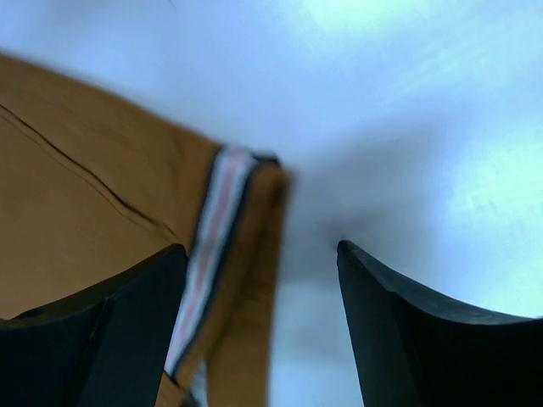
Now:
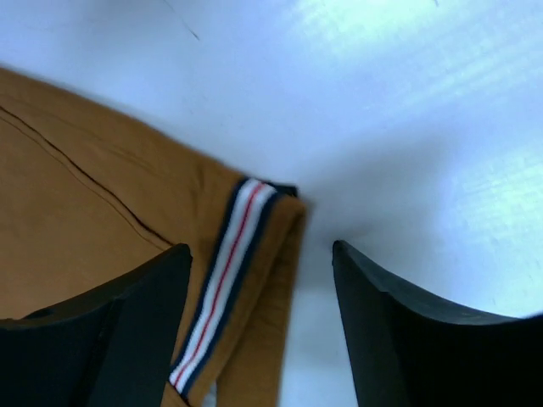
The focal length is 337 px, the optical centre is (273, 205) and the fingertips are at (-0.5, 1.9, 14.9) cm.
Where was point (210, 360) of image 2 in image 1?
[198, 340]
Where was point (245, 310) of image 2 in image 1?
[231, 287]
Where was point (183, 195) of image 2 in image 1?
[163, 170]
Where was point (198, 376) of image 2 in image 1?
[186, 357]
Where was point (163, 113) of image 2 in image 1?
[138, 85]
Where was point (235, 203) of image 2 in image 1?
[214, 173]
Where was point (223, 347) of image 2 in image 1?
[211, 325]
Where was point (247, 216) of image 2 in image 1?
[228, 188]
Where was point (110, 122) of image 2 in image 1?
[85, 97]
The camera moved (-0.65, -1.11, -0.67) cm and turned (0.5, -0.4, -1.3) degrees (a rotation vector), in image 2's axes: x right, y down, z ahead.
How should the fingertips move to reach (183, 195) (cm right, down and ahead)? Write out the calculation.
Same point in image 1: (163, 170)
Lens distortion: small
Corrected for the turn = (163, 170) rotated by (-0.5, 0.4, 1.3) degrees = (166, 171)
Shift in y = 171 - 195 = -24 px
Pixels from centre = 171 - 205 = -34 px
Depth = (focal length · move down - pixels from centre · move ahead) / shift = (337 · (-1.11) - (-34) · (-0.67)) / (-24) = (-374.07 - 22.78) / (-24) = -396.85 / (-24) = 16.5 cm
Right of the camera = (x - centre x) · depth / focal length = (183 - 273) · 16.5 / 337 = -4.4 cm
Down from the camera = (y - centre y) · depth / focal length = (195 - 205) · 16.5 / 337 = -0.5 cm
From the fingertips = (right, down, depth) - fingertips = (-4.4, -0.5, 16.5) - (-0.5, 1.9, 14.9) = (-3.9, -2.4, 1.6) cm
Between the fingers? no
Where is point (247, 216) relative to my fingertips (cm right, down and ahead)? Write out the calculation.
Same point in image 1: (228, 188)
Lens distortion: small
Corrected for the turn = (228, 188) rotated by (-0.5, 0.4, 1.3) degrees = (231, 190)
Shift in y = 190 - 216 = -26 px
Pixels from centre = 190 - 205 = -15 px
Depth = (focal length · move down - pixels from centre · move ahead) / shift = (337 · (-1.11) - (-15) · (-0.67)) / (-26) = (-374.07 - 10.05) / (-26) = -384.12 / (-26) = 14.8 cm
Right of the camera = (x - centre x) · depth / focal length = (247 - 273) · 14.8 / 337 = -1.1 cm
Down from the camera = (y - centre y) · depth / focal length = (216 - 205) · 14.8 / 337 = 0.5 cm
From the fingertips = (right, down, depth) - fingertips = (-1.1, 0.5, 14.8) - (-0.5, 1.9, 14.9) = (-0.6, -1.4, -0.1) cm
Between the fingers? maybe
